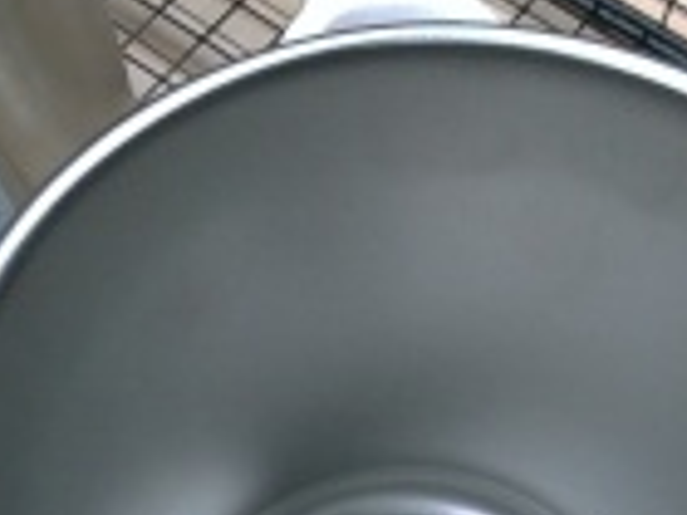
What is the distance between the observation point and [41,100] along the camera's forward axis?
0.558 feet

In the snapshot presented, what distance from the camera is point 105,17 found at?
0.642ft

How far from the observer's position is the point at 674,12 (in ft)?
0.820

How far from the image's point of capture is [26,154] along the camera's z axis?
0.569 feet

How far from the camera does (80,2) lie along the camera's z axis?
0.179 metres
